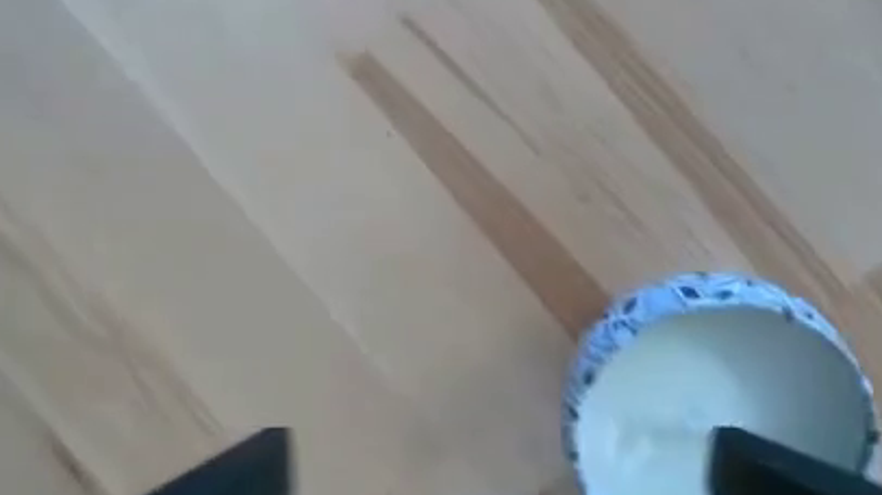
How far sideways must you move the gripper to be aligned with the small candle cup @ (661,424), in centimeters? 3.5 centimeters to the right.
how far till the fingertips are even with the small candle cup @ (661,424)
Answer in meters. Approx. 0.038 meters.
